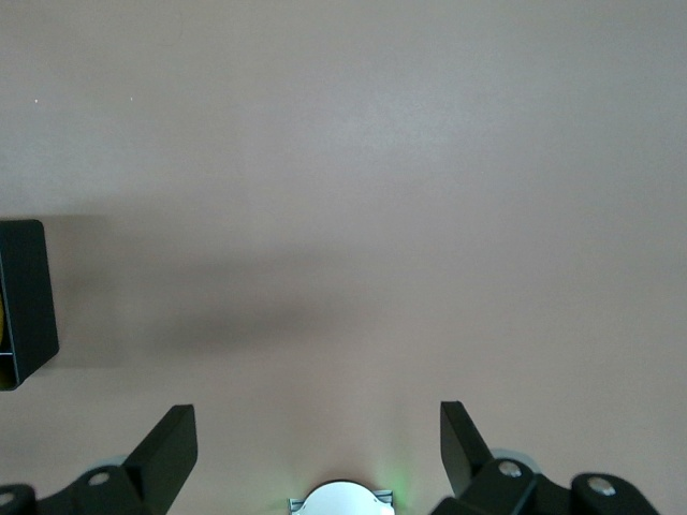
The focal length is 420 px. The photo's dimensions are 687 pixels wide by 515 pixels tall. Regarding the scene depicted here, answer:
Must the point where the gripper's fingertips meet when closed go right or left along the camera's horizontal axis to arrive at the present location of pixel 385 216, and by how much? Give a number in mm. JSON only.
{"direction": "right", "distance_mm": 73}

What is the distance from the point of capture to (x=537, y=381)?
2.308 ft

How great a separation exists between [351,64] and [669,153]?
50.8 cm

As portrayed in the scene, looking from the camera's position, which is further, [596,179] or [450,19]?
[596,179]

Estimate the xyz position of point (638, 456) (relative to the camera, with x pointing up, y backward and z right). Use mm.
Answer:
(-352, -734, 520)

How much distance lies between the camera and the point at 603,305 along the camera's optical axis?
0.680m

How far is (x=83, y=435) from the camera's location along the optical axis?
27.93 inches

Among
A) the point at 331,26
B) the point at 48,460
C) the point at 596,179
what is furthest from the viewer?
the point at 48,460

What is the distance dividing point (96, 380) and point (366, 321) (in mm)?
465

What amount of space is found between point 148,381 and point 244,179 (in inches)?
14.80

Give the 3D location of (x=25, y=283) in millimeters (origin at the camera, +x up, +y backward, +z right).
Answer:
(-35, -581, -453)

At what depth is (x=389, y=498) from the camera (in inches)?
29.06

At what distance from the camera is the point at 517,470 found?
0.102m

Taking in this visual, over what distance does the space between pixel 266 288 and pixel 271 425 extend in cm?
24.4

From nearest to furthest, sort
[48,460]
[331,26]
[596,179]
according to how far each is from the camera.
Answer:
[331,26], [596,179], [48,460]

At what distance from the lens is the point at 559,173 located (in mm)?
640

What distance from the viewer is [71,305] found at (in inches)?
26.22

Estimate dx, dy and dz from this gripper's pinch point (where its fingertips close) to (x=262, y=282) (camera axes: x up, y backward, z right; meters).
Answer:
(0.022, -0.501, -0.123)

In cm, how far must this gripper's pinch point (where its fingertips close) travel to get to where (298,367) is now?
54.7

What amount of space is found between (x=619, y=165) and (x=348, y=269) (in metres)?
0.452

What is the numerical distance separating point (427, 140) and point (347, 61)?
0.165 m

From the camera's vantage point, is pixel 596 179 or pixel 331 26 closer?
pixel 331 26

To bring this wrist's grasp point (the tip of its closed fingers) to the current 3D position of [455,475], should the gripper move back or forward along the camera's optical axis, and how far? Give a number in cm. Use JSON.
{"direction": "back", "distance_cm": 3.8}

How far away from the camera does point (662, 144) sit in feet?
2.078

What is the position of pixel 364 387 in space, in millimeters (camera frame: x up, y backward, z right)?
(-218, -701, 31)

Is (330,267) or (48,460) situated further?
(48,460)

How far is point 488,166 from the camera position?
63.6cm
